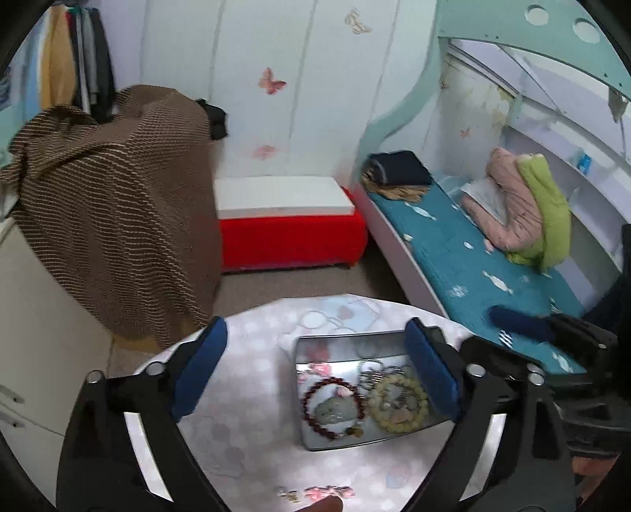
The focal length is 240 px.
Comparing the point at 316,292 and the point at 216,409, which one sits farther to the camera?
the point at 316,292

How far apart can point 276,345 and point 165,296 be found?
1.358 ft

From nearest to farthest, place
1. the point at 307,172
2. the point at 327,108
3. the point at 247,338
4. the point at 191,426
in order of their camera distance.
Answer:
1. the point at 191,426
2. the point at 247,338
3. the point at 327,108
4. the point at 307,172

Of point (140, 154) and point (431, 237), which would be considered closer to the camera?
point (140, 154)

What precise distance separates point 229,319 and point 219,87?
1.035 m

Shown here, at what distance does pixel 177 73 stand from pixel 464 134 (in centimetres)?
165.5

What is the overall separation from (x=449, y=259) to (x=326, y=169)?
0.781 m

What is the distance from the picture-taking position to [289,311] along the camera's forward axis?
0.279 meters

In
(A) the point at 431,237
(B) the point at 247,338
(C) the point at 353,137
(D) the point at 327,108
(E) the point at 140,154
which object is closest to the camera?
(B) the point at 247,338

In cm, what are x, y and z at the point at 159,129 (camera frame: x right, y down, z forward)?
(-34.8, -27.6, 40.2)

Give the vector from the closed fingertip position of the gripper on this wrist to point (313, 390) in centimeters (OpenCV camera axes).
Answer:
(-0.2, 9.9, 7.9)

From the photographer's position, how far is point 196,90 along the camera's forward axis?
79.1 cm

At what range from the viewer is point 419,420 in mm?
190

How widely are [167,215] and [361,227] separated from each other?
0.862 meters

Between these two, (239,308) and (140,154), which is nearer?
(140,154)

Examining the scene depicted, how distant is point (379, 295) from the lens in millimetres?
1222

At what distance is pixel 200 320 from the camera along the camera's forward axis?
0.587 metres

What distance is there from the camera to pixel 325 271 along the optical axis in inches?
50.79

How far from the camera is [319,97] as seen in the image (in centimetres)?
97.0

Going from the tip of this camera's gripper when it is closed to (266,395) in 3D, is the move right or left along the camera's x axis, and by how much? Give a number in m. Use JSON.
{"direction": "left", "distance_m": 0.048}

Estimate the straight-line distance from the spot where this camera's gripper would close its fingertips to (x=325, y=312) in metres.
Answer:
0.160

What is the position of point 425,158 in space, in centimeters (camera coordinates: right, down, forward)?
(67.8, -59.0, 131.2)

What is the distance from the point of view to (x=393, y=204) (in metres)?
1.077

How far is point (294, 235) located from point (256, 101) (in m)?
0.649

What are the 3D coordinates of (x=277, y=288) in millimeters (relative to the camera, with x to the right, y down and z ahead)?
(-189, 169, 1163)

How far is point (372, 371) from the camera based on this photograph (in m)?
0.235

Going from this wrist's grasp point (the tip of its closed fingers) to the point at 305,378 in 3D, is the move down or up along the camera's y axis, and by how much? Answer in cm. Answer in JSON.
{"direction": "down", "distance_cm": 8.9}
